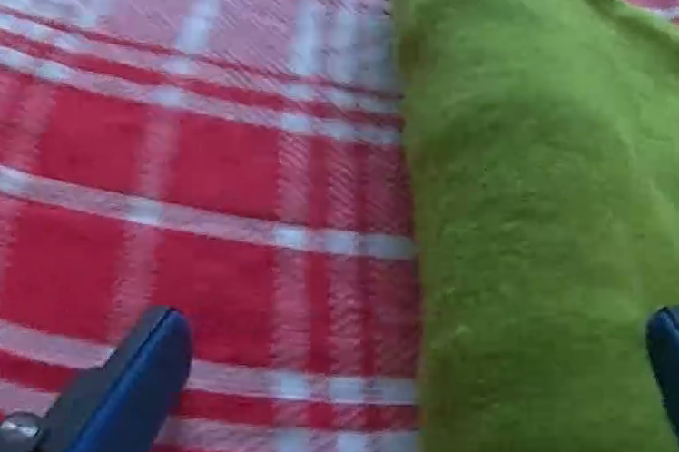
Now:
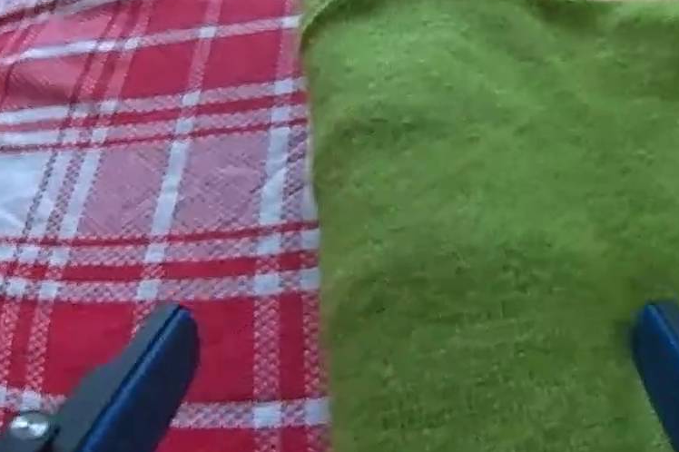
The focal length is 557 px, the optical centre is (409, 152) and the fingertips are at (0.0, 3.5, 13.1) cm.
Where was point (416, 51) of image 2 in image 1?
out of view
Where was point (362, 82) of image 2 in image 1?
out of view
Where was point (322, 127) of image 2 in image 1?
out of view
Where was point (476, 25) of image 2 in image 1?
out of view
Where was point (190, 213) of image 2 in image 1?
[219, 42]
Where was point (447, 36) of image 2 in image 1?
out of view
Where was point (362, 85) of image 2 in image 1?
out of view
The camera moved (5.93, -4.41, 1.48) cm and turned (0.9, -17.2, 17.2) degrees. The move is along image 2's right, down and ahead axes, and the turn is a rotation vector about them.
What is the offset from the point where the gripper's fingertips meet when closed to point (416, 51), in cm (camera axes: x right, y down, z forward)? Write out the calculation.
Same point in image 1: out of view, so can't triangulate
Estimated depth ≈ 16.8 cm
Right of the camera = (x - centre x) · depth / focal length = (416 - 409) · 16.8 / 557 = 0.2 cm
Down from the camera = (y - centre y) · depth / focal length = (51 - 152) · 16.8 / 557 = -3.0 cm
Offset = (right, down, depth) - fingertips = (0.2, -3.0, 16.8) - (0.0, 3.5, 13.1) = (0.2, -6.5, 3.7) cm
Between the fingers? no
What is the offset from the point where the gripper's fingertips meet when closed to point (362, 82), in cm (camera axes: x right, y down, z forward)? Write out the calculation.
Same point in image 1: out of view, so can't triangulate
Estimated depth ≈ 16.2 cm
Right of the camera = (x - centre x) · depth / focal length = (362 - 409) · 16.2 / 557 = -1.4 cm
Down from the camera = (y - centre y) · depth / focal length = (82 - 152) · 16.2 / 557 = -2.0 cm
Offset = (right, down, depth) - fingertips = (-1.4, -2.0, 16.2) - (0.0, 3.5, 13.1) = (-1.4, -5.5, 3.1) cm
Between the fingers? no
